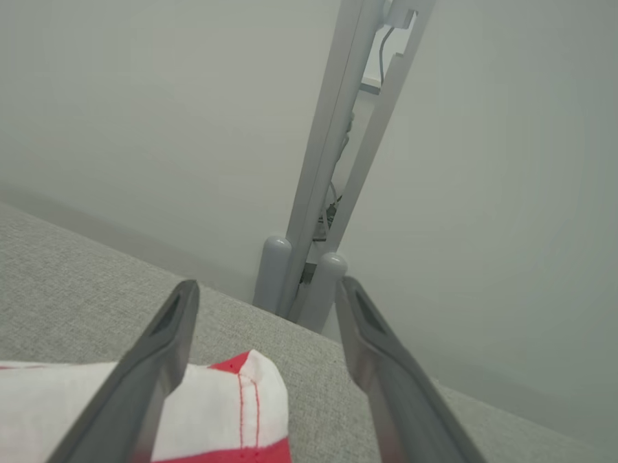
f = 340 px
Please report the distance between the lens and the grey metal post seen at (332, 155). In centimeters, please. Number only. 39.0
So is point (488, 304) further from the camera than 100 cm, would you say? no
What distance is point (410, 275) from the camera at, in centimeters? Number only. 43.4
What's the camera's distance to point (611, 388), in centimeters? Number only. 40.5
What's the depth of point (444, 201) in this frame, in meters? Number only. 0.380
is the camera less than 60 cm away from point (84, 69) yes
